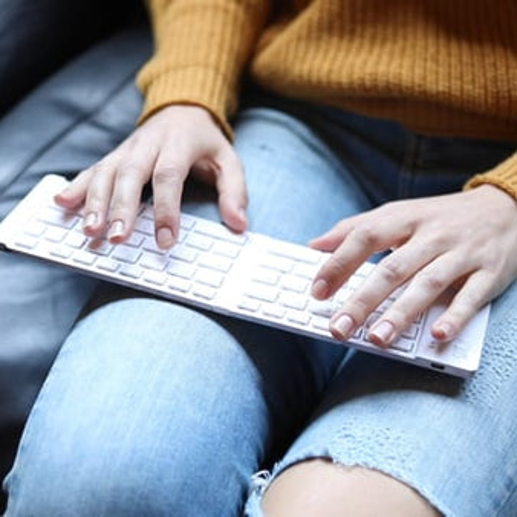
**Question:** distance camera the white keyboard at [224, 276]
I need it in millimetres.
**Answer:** 710 millimetres

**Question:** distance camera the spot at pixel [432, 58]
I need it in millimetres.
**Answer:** 781 millimetres

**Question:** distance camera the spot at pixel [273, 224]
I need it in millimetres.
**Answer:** 756 millimetres

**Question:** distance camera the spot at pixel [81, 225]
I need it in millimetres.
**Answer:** 729 millimetres

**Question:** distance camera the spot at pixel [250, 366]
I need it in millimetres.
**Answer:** 700 millimetres

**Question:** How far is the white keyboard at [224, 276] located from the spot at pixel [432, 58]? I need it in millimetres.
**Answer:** 192 millimetres

